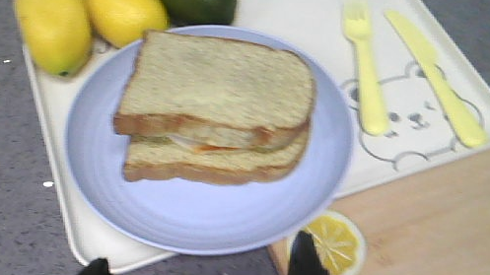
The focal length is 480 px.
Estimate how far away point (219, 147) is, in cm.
35.9
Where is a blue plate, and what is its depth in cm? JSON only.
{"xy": [175, 215], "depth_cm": 37.9}
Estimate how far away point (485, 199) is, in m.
0.374
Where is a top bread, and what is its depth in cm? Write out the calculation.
Location: (217, 92)
Opposite edges: (129, 80), (313, 104)
Span in the image = √((313 − 129)² + (104 − 80)²) = 186 px
Physical span ≈ 13.7 cm
Distance = focal length × physical span ÷ span in the image = 480 × 13.7 ÷ 186 = 35.4 cm
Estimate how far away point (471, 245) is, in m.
0.355
